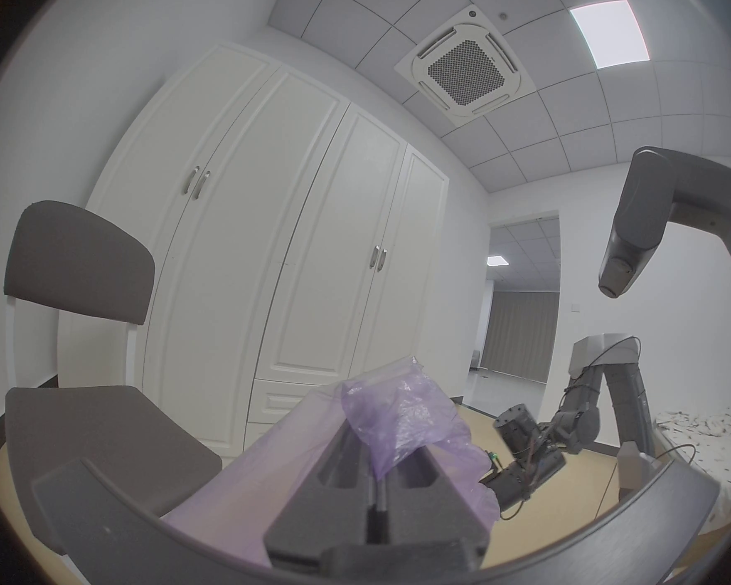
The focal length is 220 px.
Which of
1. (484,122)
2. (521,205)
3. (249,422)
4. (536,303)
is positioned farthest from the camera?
(536,303)

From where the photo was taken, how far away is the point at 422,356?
1966 millimetres

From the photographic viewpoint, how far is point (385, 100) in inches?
65.62

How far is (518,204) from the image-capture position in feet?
7.500

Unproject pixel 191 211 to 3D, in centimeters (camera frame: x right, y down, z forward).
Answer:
(-59.1, -27.3, 58.5)

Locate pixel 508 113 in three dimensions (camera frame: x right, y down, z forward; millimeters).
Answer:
(1354, -1727, 1426)

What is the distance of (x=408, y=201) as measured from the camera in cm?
109.7

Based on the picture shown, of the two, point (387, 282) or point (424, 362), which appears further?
point (424, 362)

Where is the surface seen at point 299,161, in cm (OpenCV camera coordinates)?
(-27.2, -53.5, 78.0)

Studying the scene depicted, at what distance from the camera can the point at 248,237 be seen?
0.700 m

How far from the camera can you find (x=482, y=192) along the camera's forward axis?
2584 mm

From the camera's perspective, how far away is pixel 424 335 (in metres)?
1.976

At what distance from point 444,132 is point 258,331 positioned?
2.610 metres

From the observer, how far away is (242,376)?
0.690 metres

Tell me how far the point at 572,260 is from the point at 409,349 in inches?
81.36

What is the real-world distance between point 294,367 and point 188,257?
55.4 cm

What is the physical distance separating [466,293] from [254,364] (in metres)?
2.293

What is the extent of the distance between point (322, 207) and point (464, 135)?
216.2cm

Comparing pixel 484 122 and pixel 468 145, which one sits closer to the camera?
pixel 484 122

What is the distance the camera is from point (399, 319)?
1077mm

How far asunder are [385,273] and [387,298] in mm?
123

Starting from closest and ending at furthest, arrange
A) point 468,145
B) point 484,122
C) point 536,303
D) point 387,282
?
point 387,282 → point 484,122 → point 468,145 → point 536,303

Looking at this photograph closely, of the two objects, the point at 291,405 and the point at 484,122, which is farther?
the point at 484,122
